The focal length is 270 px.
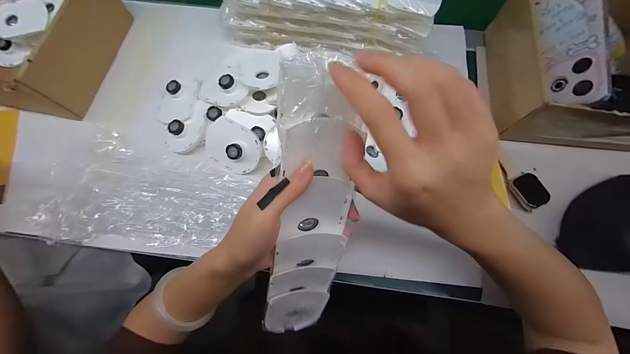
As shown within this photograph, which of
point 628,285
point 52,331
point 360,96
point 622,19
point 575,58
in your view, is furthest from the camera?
point 52,331

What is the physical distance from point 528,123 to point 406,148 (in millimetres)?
261

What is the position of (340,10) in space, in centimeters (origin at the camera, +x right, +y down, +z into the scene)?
(3.0, -19.9, 31.7)

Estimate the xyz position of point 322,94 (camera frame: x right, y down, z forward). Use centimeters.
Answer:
(0.5, -5.3, 17.2)

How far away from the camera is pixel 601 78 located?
25.5 cm

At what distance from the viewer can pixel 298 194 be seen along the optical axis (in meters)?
0.176

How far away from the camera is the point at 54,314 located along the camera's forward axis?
0.434 metres

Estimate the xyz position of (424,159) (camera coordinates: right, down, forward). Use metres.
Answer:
(0.056, -0.009, 0.136)

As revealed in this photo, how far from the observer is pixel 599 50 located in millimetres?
260

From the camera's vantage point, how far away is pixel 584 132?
31.2 centimetres

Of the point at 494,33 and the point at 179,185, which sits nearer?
the point at 179,185

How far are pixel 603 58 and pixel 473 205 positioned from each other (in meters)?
0.240

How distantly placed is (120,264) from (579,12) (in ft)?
2.588

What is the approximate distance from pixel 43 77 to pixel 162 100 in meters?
0.124

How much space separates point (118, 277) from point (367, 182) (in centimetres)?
57.8

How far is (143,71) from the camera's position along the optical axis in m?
0.398

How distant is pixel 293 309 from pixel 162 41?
42.3cm

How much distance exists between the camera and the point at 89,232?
0.318 m

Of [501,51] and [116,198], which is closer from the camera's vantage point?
[116,198]

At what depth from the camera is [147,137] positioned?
0.362 m

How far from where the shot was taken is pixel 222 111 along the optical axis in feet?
1.126

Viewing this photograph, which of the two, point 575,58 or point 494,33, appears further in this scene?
point 494,33

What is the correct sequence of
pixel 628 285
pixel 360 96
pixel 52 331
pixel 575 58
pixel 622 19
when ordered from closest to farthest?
1. pixel 360 96
2. pixel 575 58
3. pixel 628 285
4. pixel 622 19
5. pixel 52 331
